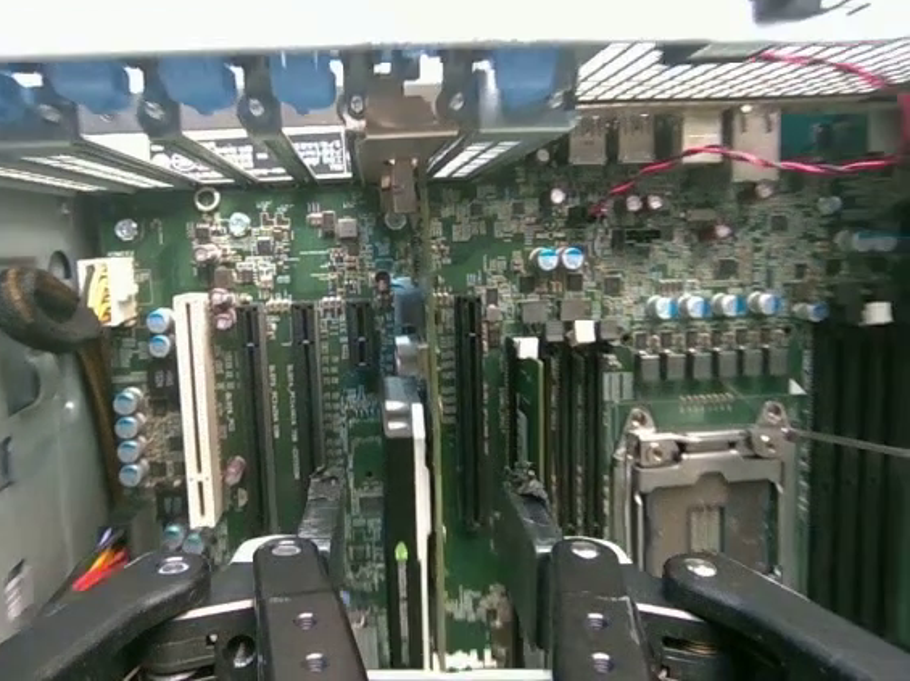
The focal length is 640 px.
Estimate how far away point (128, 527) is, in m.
0.222
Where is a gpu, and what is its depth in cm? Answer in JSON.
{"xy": [408, 536], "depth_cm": 17.6}
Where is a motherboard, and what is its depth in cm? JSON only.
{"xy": [524, 263], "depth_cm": 24.3}
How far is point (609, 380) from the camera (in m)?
0.249
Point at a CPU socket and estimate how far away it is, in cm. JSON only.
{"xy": [711, 488], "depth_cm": 25.2}
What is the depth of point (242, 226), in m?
0.236
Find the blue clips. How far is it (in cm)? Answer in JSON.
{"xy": [306, 76], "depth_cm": 11.7}
